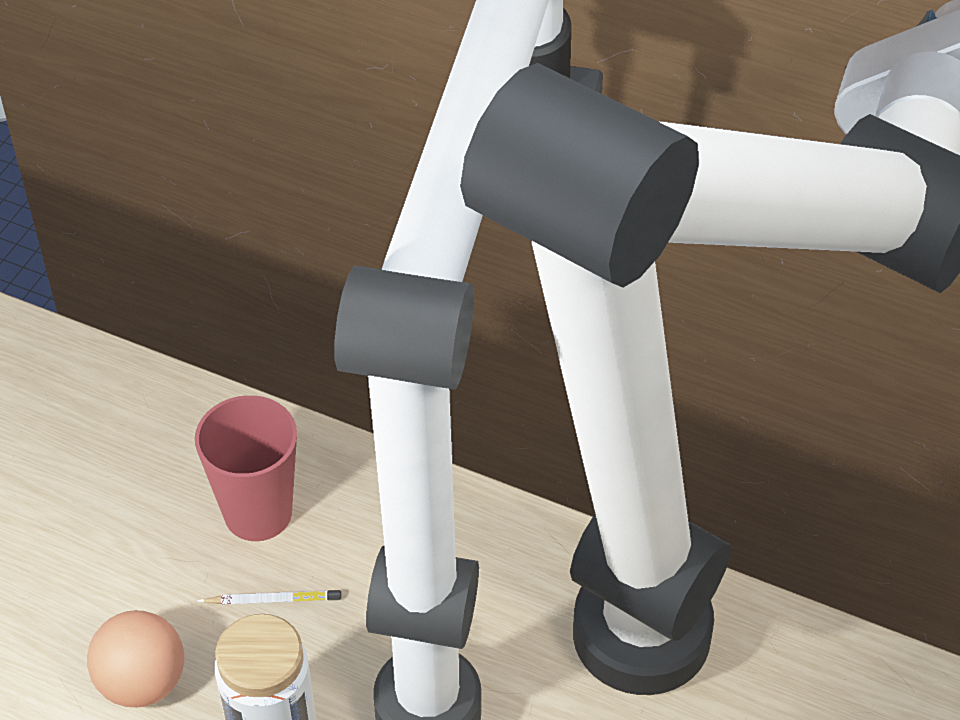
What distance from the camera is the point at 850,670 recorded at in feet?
4.519

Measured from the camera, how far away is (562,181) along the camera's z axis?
2.805 feet

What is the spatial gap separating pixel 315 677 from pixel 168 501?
19.3 cm

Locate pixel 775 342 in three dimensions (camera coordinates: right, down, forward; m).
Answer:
(0.259, -0.015, 1.705)

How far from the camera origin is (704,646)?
4.440ft

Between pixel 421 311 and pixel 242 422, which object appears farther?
pixel 242 422

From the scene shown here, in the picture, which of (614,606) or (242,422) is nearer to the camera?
(614,606)

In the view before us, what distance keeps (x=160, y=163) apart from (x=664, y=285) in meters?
0.532

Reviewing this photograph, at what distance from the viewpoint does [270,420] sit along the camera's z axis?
1.419m

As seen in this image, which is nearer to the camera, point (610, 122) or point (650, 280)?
point (610, 122)

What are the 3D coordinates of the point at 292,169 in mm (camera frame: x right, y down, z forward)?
(-176, -179, 1826)

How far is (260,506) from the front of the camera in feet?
4.602

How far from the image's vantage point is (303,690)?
4.178 feet

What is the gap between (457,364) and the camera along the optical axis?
1003 mm

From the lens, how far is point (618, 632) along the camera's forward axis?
4.429 ft

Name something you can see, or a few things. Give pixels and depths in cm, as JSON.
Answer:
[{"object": "cup", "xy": [245, 449], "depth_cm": 144.4}, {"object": "jar", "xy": [263, 671], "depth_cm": 124.7}]

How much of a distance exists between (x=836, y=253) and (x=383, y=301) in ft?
2.290

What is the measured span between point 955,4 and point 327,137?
0.659m
